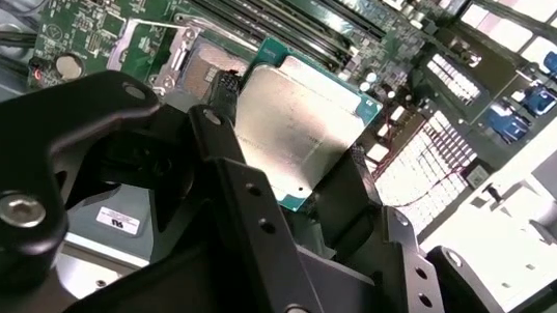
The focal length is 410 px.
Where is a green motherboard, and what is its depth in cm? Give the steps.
Location: (116, 13)
Endpoints: (42, 22), (439, 22)
Span in the image = 439 − 42 = 397 px
True span ≈ 31.2 cm
Depth = focal length × true span ÷ span in the image = 410 × 31.2 ÷ 397 = 32.2 cm
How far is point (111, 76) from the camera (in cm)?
10.6
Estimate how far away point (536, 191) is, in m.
0.44
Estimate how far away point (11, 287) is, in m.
0.06
